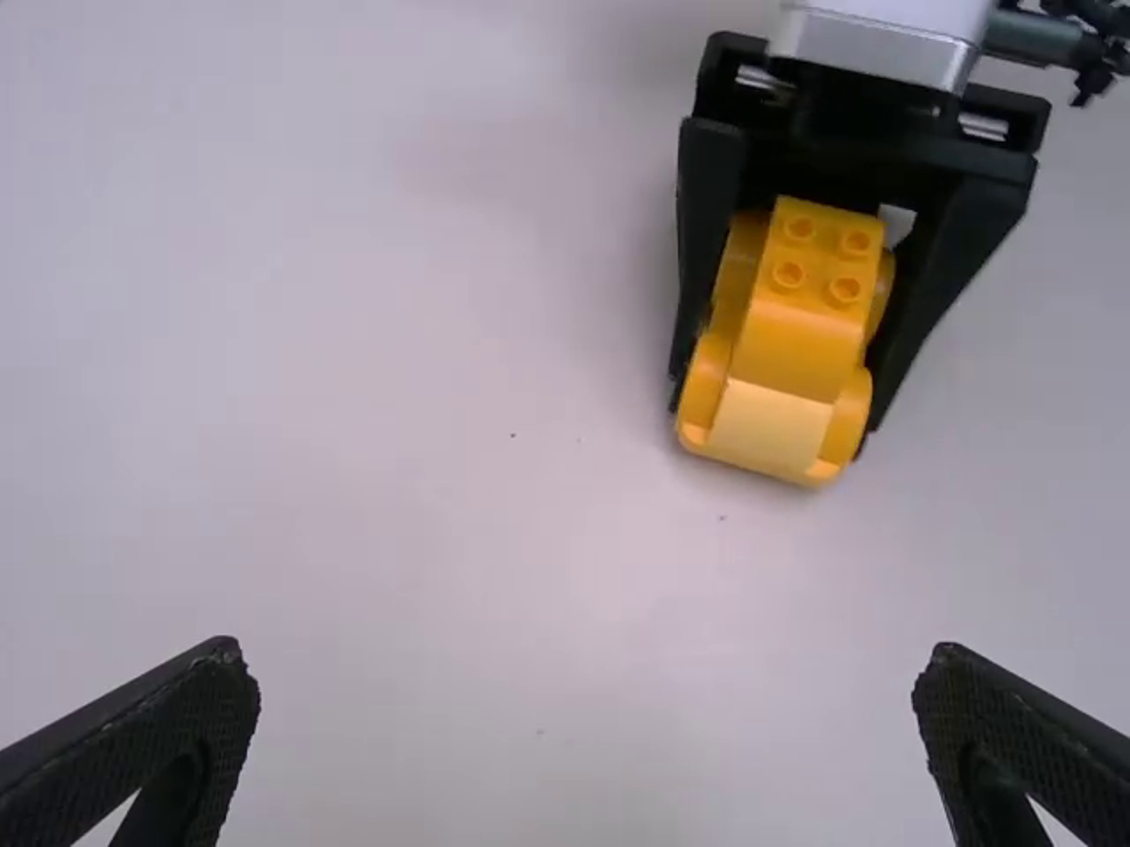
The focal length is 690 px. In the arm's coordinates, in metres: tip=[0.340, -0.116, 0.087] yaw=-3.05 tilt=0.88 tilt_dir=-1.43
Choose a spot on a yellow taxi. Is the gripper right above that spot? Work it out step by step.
Yellow taxi: pixel (804, 325)
Spot straight below the gripper: (608, 713)
Gap right in the image ≈ 0.058 m
Gap up in the image ≈ 0.098 m
Image right, in the arm's axes = (cos(yaw), sin(yaw)) = (cos(-3.05), sin(-3.05)) = (-0.996, -0.091)
Image up, in the arm's axes = (-sin(yaw), cos(yaw)) = (0.091, -0.996)
Move = gap right * image right + gap up * image up = 0.058 * (-0.996, -0.091) + 0.098 * (0.091, -0.996) = (-0.049, -0.103) m
Target = tip + move = (0.340, -0.116) + (-0.049, -0.103) = (0.291, -0.219) m
Distance to move = sqrt((-0.049)^2 + (-0.103)^2) = 0.114 m
Lined up (within 0.02 m)? 0.114 >= 0.02, so no
